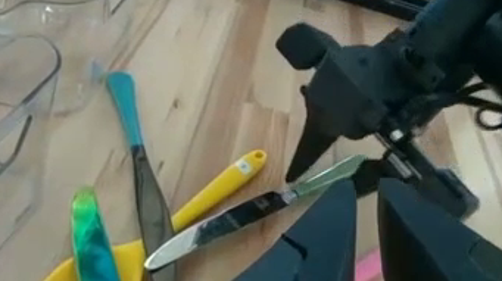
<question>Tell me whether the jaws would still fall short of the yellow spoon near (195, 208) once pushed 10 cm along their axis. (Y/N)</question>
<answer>Y.</answer>
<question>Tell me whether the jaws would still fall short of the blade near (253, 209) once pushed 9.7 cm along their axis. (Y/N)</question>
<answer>Y.</answer>
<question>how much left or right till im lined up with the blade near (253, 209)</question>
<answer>2.4 in to the left.</answer>
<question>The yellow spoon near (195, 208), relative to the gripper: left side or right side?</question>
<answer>Left.</answer>
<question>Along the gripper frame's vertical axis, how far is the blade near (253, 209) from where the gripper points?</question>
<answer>4.6 in down.</answer>
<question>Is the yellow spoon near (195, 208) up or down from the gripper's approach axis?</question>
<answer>Down.</answer>
